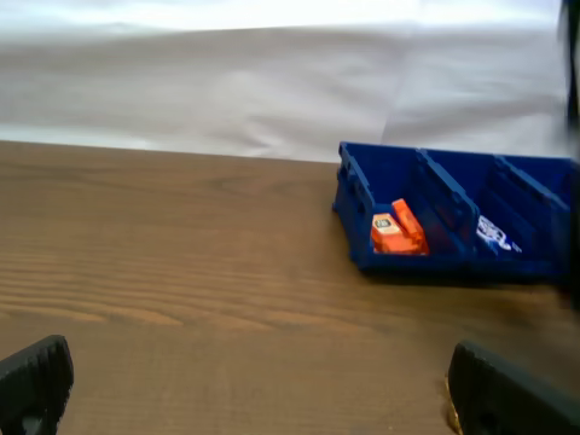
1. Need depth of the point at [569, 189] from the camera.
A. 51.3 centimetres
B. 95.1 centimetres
A
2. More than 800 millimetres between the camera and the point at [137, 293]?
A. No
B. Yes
A
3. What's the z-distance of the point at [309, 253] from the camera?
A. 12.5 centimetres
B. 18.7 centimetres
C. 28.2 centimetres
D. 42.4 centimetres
D
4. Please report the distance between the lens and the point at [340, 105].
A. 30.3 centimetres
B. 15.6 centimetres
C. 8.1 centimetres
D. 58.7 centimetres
D
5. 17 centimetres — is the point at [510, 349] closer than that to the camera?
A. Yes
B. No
B
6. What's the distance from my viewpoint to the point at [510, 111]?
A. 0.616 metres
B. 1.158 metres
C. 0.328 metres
A
